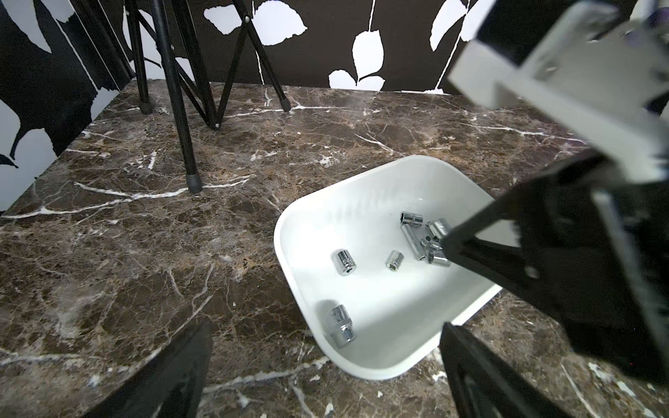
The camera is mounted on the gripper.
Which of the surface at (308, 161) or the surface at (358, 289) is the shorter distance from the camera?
the surface at (358, 289)

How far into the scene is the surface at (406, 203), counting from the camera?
0.333m

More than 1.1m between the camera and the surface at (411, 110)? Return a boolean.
false

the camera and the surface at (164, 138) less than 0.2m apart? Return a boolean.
false

